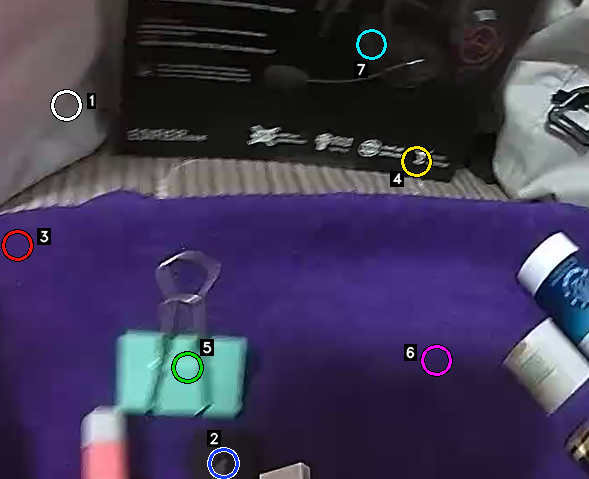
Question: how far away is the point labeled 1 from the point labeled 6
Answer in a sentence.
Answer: The point labeled 6 and the point labeled 1 are 8.2 inches apart.

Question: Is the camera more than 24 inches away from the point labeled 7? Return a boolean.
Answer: False

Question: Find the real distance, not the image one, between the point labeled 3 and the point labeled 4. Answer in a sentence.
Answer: The segment joining the point labeled 3 and the point labeled 4 has a length of 9.3 inches.

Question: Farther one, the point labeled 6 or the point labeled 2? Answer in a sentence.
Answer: Between the point labeled 2 and the point labeled 6, the one that lies farther from the camera is the point labeled 6.

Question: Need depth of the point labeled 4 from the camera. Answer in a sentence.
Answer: From the lens, the point labeled 4 is about 13.1 inches away.

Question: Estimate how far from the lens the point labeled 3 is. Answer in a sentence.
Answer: The camera sees the point labeled 3 at a depth of 7.3 inches.

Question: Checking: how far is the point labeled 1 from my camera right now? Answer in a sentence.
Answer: The camera sees the point labeled 1 at a depth of 9.7 inches.

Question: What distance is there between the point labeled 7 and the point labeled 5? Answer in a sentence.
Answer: The estimated distance from the point labeled 5 to the point labeled 7 is 7.5 inches.

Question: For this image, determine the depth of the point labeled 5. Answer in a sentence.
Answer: The scene depth at the point labeled 5 is 6.9 inches.

